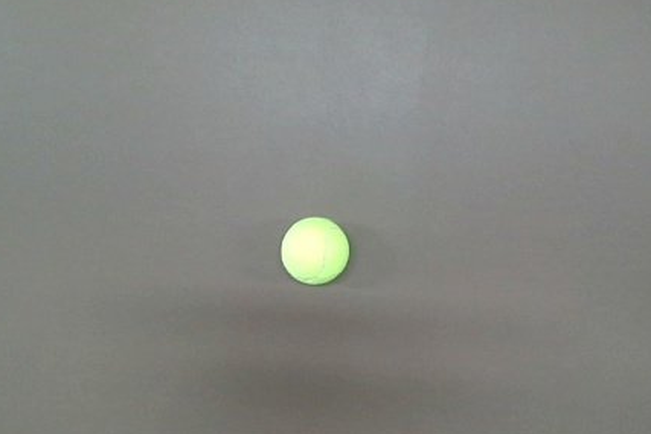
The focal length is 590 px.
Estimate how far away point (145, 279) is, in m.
0.619
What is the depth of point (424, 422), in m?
0.632
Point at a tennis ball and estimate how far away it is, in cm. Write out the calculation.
Location: (314, 248)
Edge pixels: (281, 251), (349, 251)
Size in the image = 349 − 281 = 68 px
Physical size ≈ 6.6 cm
Distance = focal length × physical size / size in the image = 590 × 6.6 / 68 = 57.3 cm
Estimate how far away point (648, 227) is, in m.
0.610
